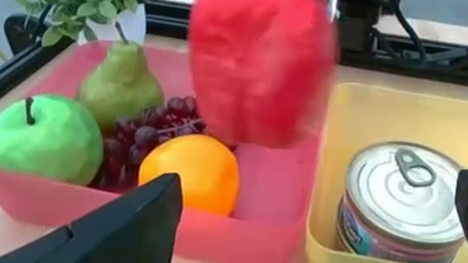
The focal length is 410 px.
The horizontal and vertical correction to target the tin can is six centimetres right and nine centimetres down.
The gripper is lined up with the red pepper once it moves two centimetres left and two centimetres up.
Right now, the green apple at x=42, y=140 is twenty-five centimetres from the gripper tips.
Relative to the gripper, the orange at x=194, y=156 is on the left.
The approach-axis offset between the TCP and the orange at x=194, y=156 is seventeen centimetres.
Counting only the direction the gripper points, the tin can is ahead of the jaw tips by eleven centimetres.
